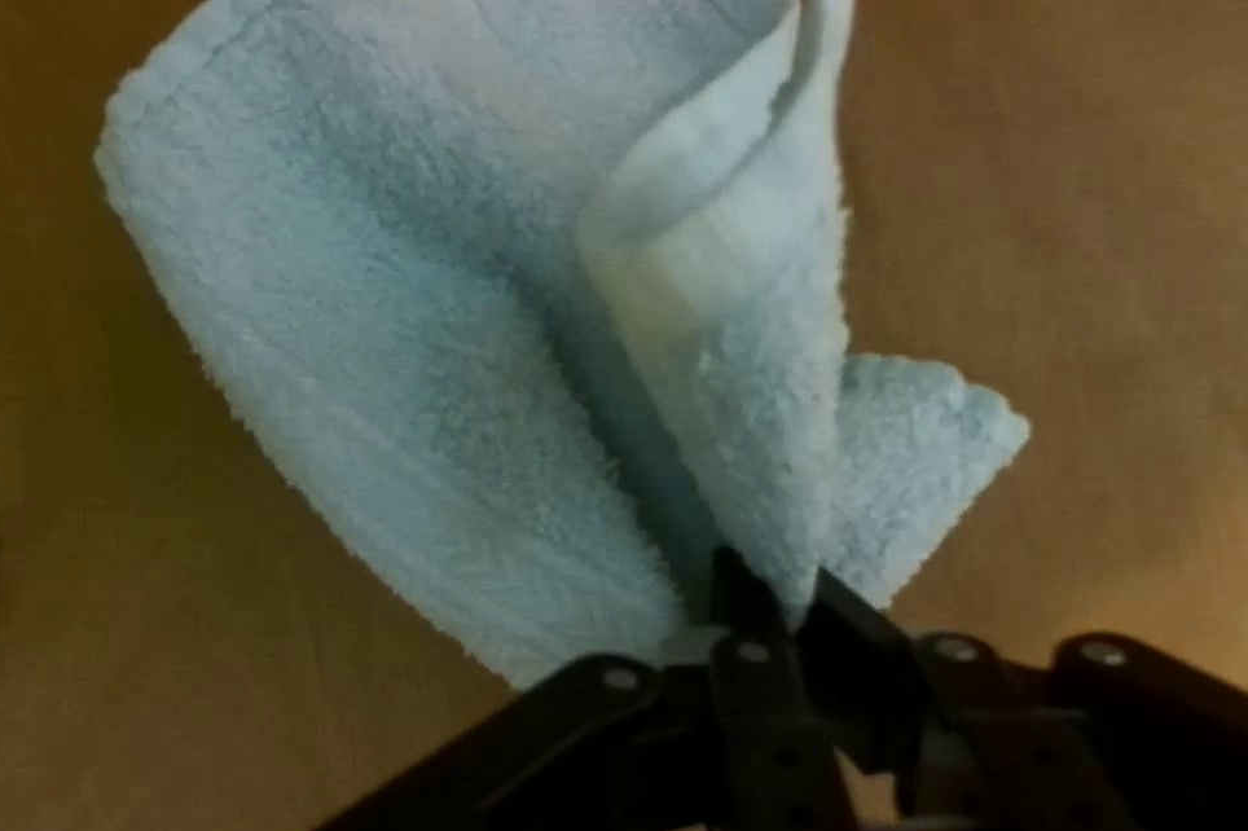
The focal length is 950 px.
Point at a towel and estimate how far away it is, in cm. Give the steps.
Pixel: (477, 205)
Endpoints: (248, 425), (839, 179)
Span in pixels = √((839 - 248)² + (425 - 179)²) = 640 px
Physical span ≈ 10.9 cm
Distance from the camera = focal length × physical span / span in pixels = 950 × 10.9 / 640 = 16.2 cm
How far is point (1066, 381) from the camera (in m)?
0.19
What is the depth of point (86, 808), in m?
0.23
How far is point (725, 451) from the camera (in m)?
0.15
